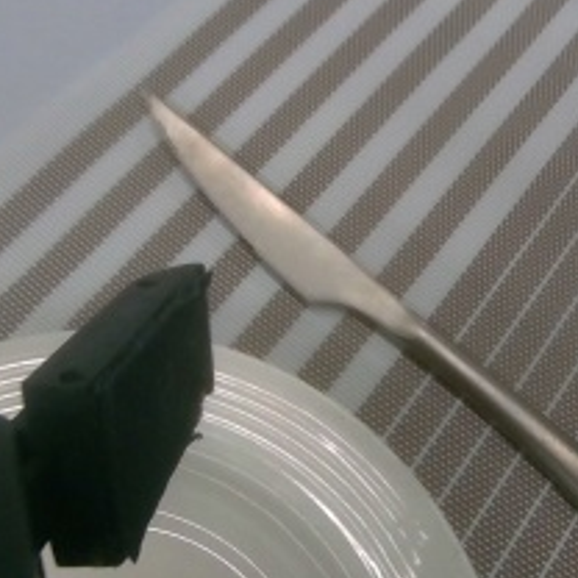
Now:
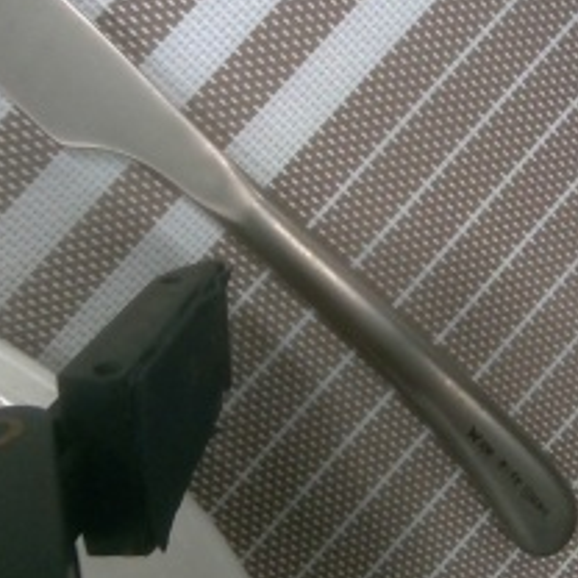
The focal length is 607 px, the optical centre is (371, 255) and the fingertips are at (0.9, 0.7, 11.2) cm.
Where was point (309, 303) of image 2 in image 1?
[458, 393]
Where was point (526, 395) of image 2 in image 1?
out of view
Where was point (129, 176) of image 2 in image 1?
[344, 321]
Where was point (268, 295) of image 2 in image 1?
[432, 390]
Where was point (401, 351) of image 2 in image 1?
[519, 421]
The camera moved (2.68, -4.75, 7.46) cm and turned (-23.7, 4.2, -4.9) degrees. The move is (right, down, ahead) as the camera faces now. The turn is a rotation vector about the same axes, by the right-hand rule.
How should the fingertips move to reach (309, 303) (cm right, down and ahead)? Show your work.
Match in image 1: (458, 393)
Lens distortion: small
Without the rotation = (458, 393) rotated by (23.7, -4.2, 4.9) degrees = (411, 143)
Parallax in y = 143 - 303 = -160 px
Pixels from centre = 143 - 255 = -112 px
Depth = (focal length · move down - pixels from centre · move ahead) / parallax = (607 · (-4.75) - (-112) · 7.46) / (-160) = (-2883.25 - (-835.52)) / (-160) = -2047.73 / (-160) = 12.8 cm
Right of the camera = (x - centre x) · depth / focal length = (309 - 371) · 12.8 / 607 = -1.3 cm
Down from the camera = (y - centre y) · depth / focal length = (303 - 255) · 12.8 / 607 = 1.0 cm
Offset = (right, down, depth) - fingertips = (-1.3, 1.0, 12.8) - (0.9, 0.7, 11.2) = (-2.2, 0.3, 1.6) cm
Would the fingertips close on that exact spot? maybe
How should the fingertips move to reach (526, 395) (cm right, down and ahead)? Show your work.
Match in image 1: out of view, so can't triangulate
Depth by eye ≈ 14.1 cm
Right of the camera = (x - centre x) · depth / focal length = (526 - 371) · 14.1 / 607 = 3.6 cm
Down from the camera = (y - centre y) · depth / focal length = (395 - 255) · 14.1 / 607 = 3.3 cm
Offset = (right, down, depth) - fingertips = (3.6, 3.3, 14.1) - (0.9, 0.7, 11.2) = (2.7, 2.6, 2.9) cm
Would the fingertips close on that exact spot? no
